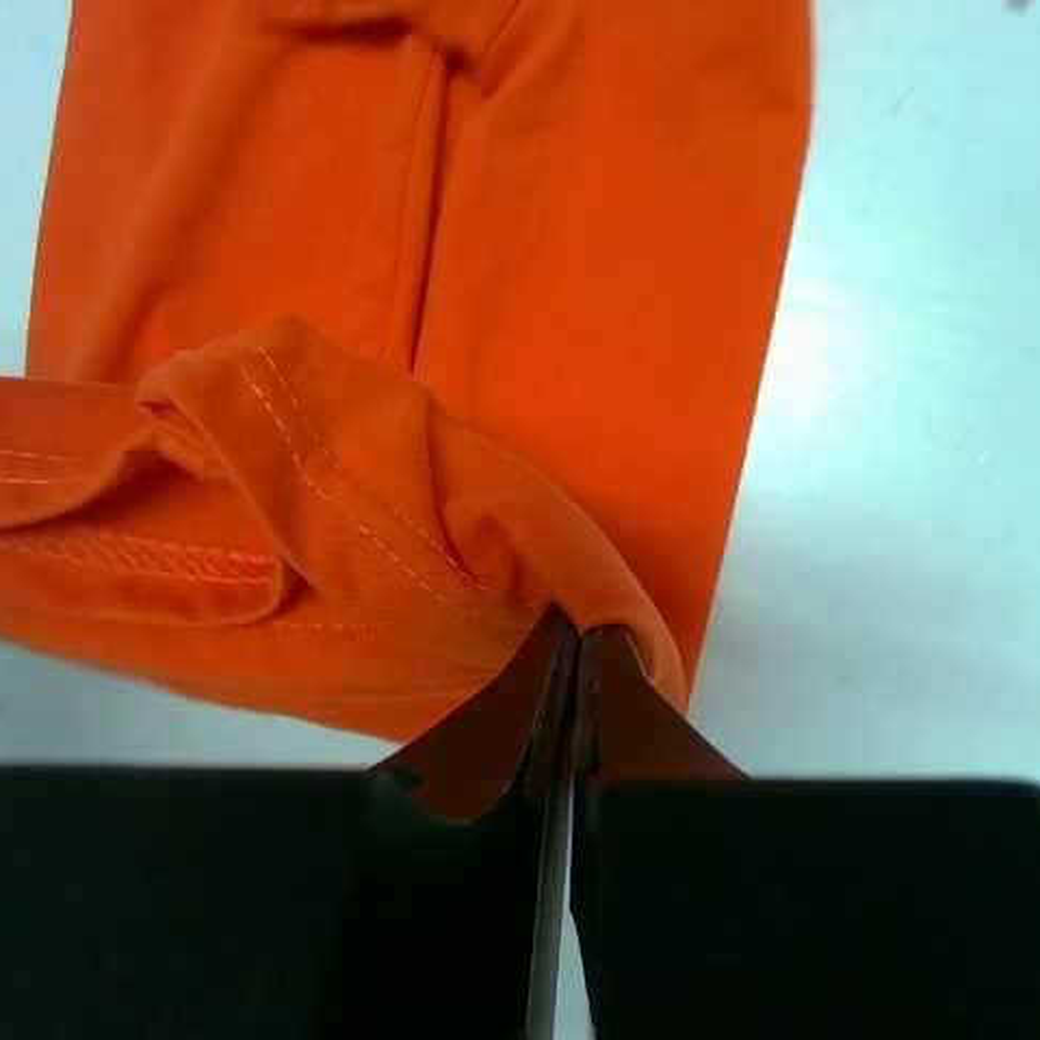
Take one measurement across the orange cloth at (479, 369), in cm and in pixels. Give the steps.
True size: about 22.0 cm
Edge pixels: (29, 369), (759, 369)
Size in the image = 759 - 29 = 730 px
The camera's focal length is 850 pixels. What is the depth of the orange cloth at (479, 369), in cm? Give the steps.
Depth = focal length * true size / size in the image = 850 * 22.0 / 730 = 25.6 cm
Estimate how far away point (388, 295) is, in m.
0.244
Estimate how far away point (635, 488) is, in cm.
25.0
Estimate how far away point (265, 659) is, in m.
0.161
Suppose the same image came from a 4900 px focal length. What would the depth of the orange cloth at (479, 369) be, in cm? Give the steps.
Depth = focal length * true size / size in the image = 4900 * 22.0 / 730 = 147.7 cm
